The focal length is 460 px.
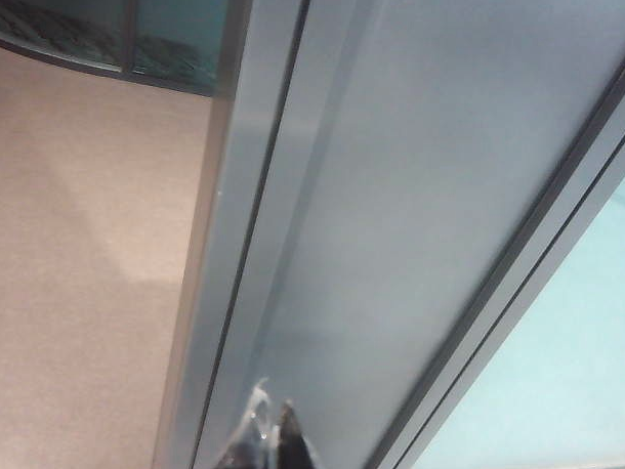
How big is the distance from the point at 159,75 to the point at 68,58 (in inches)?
19.08

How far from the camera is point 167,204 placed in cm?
182.0

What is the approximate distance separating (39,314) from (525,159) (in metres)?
1.281

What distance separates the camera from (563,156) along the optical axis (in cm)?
35.3

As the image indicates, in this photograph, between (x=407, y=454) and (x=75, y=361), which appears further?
(x=75, y=361)

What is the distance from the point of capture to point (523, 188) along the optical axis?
1.192 feet

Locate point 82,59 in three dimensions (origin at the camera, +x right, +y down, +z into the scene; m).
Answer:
(-1.298, -0.987, 2.657)

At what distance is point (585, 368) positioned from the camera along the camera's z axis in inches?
22.98

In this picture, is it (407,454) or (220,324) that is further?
(407,454)

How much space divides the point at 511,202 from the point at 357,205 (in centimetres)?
13.2

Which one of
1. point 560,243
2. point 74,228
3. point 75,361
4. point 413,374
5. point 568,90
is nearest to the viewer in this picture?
point 568,90

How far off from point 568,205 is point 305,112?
0.771ft

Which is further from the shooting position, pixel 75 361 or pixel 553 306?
pixel 75 361

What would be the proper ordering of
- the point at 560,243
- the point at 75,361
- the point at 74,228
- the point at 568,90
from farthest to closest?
the point at 74,228 > the point at 75,361 > the point at 560,243 > the point at 568,90

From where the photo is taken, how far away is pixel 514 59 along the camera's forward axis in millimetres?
297

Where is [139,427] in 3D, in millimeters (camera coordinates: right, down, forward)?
(-401, 449, 1089)

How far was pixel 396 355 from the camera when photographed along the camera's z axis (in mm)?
454

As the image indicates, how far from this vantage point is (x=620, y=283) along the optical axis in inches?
19.43

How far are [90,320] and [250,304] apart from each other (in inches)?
42.94

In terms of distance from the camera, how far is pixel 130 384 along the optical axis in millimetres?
1166

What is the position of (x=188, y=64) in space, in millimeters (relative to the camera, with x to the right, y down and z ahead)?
(-755, -1036, 2844)

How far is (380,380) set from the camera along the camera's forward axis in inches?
18.53

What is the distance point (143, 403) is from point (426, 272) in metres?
0.974
